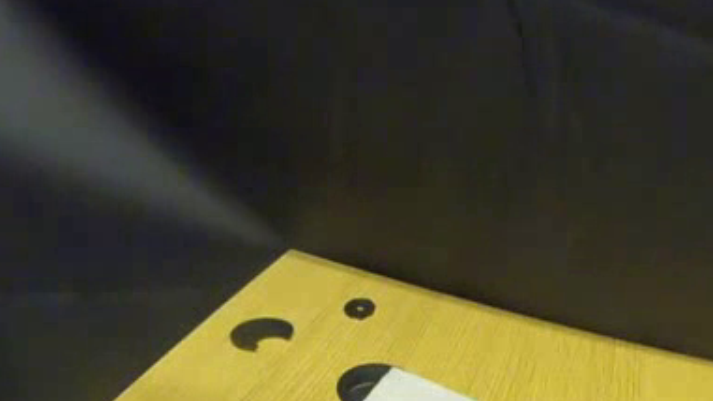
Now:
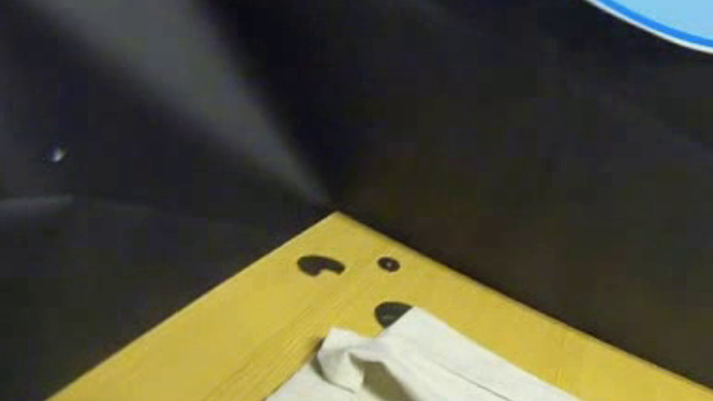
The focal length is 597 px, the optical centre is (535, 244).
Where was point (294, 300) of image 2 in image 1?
[227, 391]
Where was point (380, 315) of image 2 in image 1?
[346, 390]
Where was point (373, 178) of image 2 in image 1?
[314, 197]
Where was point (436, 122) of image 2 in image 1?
[359, 107]
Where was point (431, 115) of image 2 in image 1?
[348, 98]
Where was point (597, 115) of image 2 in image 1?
[582, 44]
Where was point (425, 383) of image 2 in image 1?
out of view
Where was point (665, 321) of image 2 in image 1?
out of view
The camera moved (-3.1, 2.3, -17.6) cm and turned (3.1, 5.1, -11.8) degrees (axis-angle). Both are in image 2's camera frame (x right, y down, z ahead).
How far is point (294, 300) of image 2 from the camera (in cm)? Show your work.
Same point in image 1: (227, 391)
Lens distortion: too large to triangulate
Estimated depth ≈ 47.4 cm
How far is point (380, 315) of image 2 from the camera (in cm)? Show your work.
Same point in image 1: (346, 390)
Lens distortion: too large to triangulate
Estimated depth ≈ 51.5 cm
